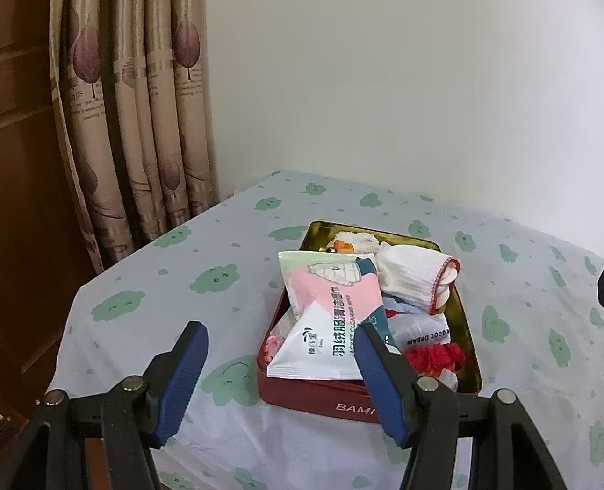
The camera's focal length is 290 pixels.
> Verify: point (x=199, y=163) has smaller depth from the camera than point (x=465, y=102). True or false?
False.
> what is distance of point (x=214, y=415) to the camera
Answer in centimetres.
Approximately 19.1 cm.
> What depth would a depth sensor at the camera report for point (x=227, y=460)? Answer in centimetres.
Approximately 17.0 cm.
